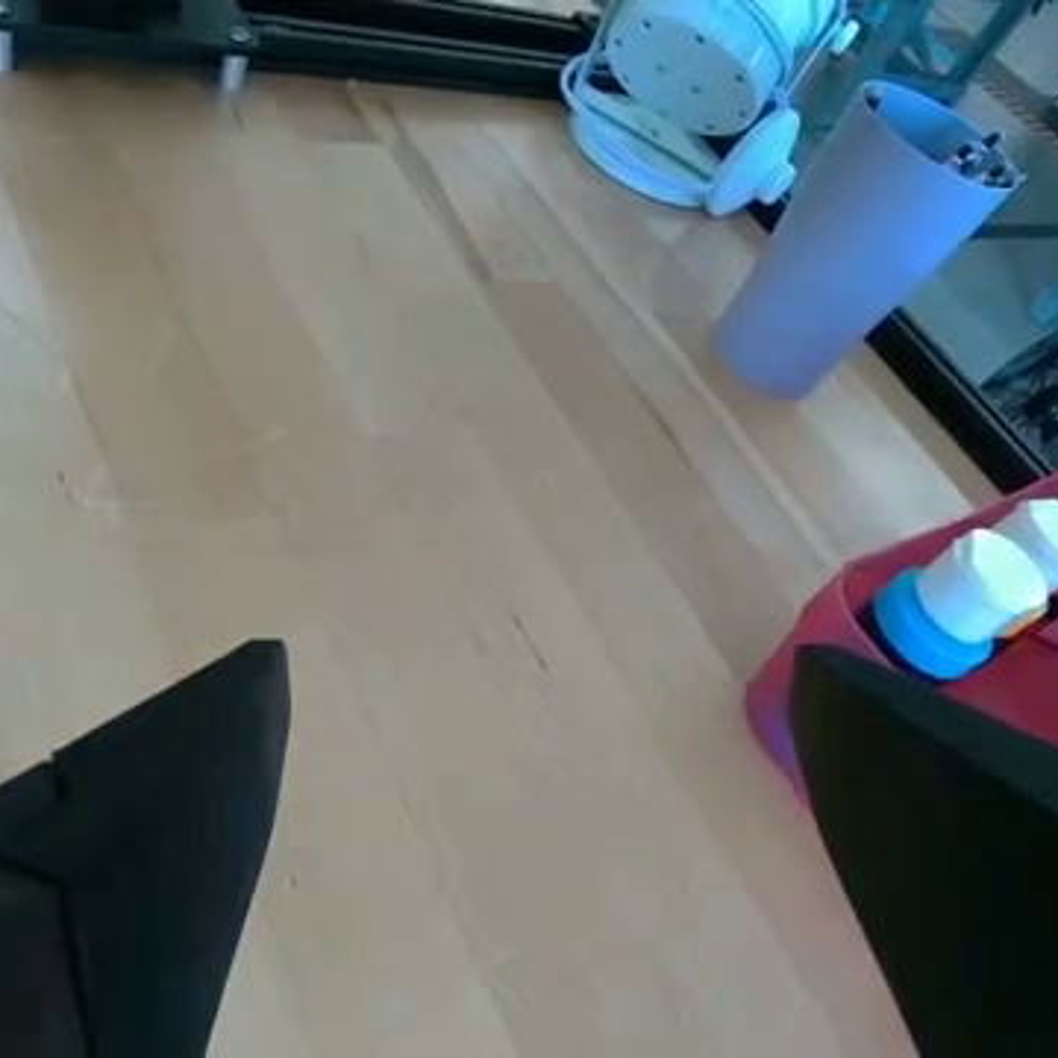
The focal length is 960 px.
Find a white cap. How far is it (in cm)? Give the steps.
Position in the image: (983, 583)
Endpoints: (933, 618), (1026, 556)
Span in pixels = √((1026 − 933)² + (618 − 556)²) = 112 px
True span ≈ 3.1 cm
Depth = focal length × true span ÷ span in pixels = 960 × 3.1 ÷ 112 = 26.6 cm
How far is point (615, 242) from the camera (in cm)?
51.0
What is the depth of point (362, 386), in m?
0.369
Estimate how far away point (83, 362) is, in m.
0.326
